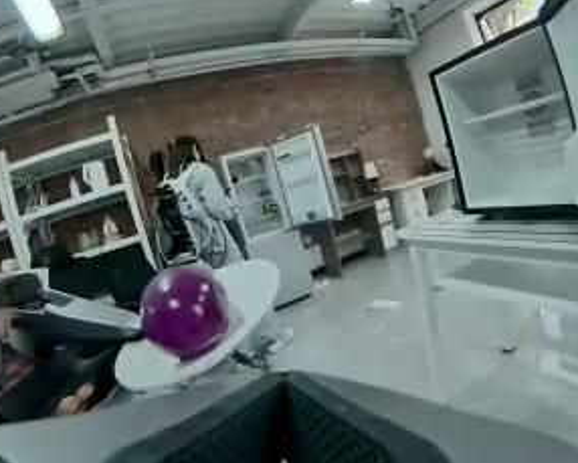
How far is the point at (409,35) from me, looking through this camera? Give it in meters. approx. 3.66 m
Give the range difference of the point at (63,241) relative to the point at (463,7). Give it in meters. approx. -0.42 m
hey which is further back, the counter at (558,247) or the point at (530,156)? the point at (530,156)
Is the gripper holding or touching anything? No, the gripper at the bottom of the view doesn't appear to be holding anything.
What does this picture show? A wide-angle view of a room with a brick wall, where a person wearing backpack-like gear stands near an open fridge, with white shelves, desks and a shiny purple round object on a white plate-like surface in the foreground.
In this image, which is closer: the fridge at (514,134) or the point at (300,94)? the fridge at (514,134)
